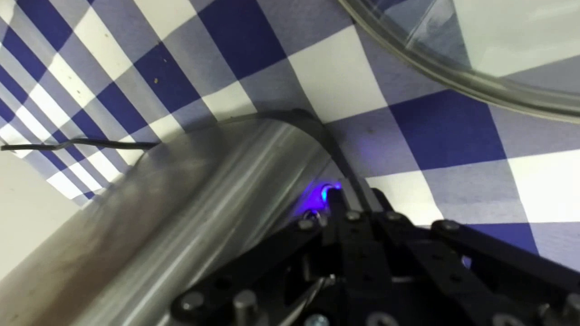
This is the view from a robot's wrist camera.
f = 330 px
how far away is point 384,283 from the camera in this shot
Report lengths in mm. 86
What depth does the camera see point 496,242 at in mm? 116
How far does point 496,242 sit from point 63,57 in mm? 341
What is the depth value of point 63,57 in mm? 289
How far from the camera would you say point 534,245 is in mm? 184
